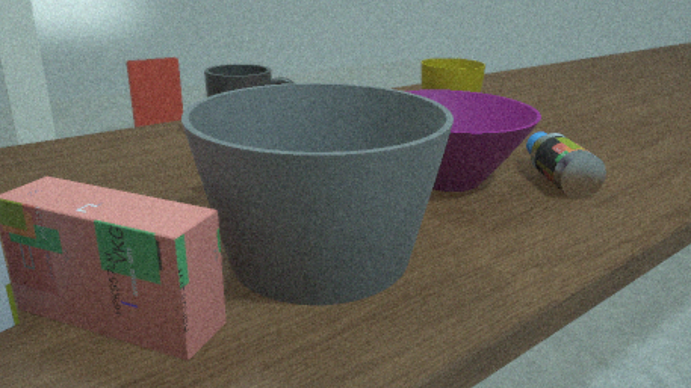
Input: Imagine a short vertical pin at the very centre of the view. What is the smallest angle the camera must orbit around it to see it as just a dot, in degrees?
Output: 66 deg.
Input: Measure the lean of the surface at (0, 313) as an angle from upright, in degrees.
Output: 0 deg.
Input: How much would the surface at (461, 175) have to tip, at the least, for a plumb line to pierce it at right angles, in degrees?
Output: 55 deg.
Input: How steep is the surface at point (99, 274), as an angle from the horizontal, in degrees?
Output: 90 deg.
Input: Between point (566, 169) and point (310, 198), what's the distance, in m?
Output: 0.31 m.
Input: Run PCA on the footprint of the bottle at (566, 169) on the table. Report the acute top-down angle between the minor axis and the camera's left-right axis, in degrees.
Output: 6 deg.
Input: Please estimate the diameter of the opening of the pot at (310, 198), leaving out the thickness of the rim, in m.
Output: 0.18 m.
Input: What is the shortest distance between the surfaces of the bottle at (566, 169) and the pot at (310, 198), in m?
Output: 0.17 m.
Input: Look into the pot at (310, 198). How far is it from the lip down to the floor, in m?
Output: 0.11 m.
